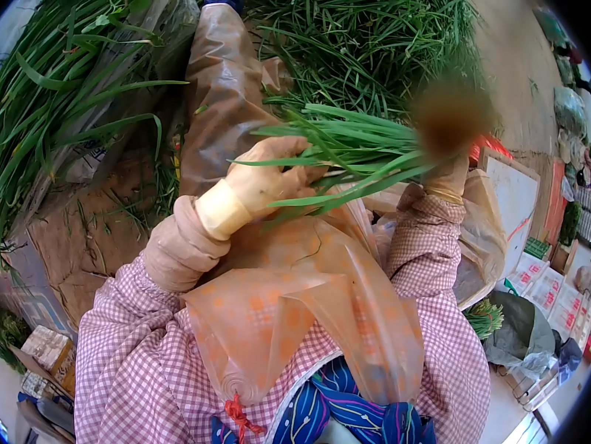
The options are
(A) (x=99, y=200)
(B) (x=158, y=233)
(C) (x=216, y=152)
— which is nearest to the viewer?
(B) (x=158, y=233)

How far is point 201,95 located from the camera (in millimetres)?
295

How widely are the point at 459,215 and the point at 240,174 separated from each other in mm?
292

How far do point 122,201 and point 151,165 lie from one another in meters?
0.15

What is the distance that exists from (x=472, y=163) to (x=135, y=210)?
86.2 cm

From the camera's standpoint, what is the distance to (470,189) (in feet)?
1.22

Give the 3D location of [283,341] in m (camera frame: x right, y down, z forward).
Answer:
(-0.007, 0.081, 0.139)

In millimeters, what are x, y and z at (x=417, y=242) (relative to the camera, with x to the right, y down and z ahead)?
(181, 29, 300)

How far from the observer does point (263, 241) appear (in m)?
0.25

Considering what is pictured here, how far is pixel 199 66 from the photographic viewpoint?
30.2 centimetres

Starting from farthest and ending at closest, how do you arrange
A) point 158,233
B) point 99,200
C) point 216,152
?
point 99,200 > point 216,152 > point 158,233

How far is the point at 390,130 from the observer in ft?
0.74

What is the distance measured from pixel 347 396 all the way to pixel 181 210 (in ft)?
0.70

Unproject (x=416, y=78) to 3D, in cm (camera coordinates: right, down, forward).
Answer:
(36.8, -42.3, 50.2)

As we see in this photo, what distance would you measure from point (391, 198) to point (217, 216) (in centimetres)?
38.2

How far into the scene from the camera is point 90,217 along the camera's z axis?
48.7cm

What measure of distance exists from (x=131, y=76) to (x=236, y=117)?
0.19 metres

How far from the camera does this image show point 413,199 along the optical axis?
32.1 cm

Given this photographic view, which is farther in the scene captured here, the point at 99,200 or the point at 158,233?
the point at 99,200

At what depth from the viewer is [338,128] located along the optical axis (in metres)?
0.20

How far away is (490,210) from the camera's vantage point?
32.4cm
